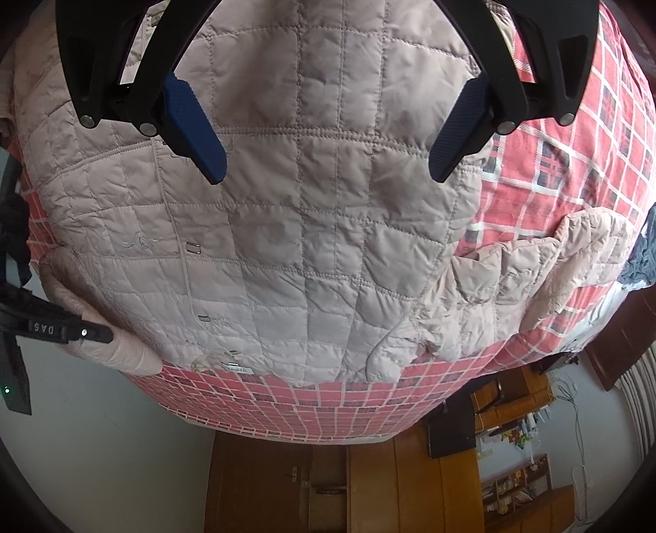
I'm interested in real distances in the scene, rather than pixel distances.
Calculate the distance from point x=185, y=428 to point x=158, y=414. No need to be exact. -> around 0.47 m
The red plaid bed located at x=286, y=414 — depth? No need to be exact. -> around 0.56 m
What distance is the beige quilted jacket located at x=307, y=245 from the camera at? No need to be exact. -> around 0.20 m
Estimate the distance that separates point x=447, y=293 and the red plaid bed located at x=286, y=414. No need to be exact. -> around 0.55 m
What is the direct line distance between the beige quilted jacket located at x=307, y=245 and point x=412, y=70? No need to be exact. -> around 0.15 m
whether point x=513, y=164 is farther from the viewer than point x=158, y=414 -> no
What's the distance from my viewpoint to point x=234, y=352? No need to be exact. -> around 0.32 m
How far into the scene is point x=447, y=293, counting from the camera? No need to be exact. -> around 0.23 m
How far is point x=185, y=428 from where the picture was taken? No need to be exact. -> around 1.53 m
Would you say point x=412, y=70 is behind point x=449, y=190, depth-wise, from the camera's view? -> no
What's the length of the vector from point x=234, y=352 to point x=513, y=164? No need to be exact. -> around 0.40 m
